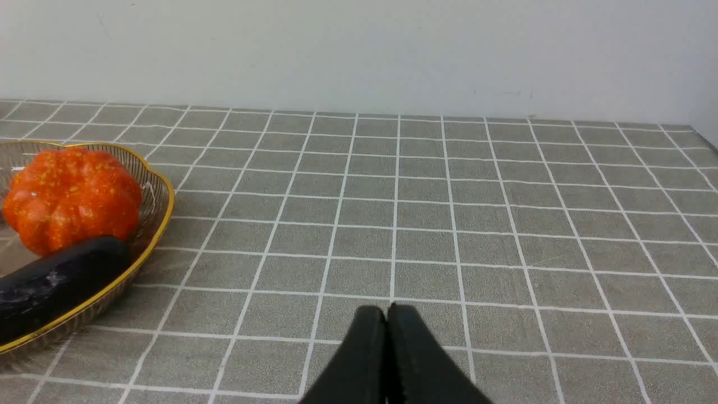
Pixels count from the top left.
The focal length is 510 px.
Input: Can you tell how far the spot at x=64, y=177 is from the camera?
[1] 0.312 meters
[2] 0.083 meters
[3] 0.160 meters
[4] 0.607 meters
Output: [1]
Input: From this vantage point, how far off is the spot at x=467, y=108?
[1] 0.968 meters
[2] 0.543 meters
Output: [2]
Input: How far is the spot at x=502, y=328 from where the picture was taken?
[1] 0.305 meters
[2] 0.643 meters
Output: [1]
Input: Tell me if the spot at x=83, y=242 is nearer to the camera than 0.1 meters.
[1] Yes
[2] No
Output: [2]
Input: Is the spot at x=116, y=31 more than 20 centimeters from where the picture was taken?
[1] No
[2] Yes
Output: [2]
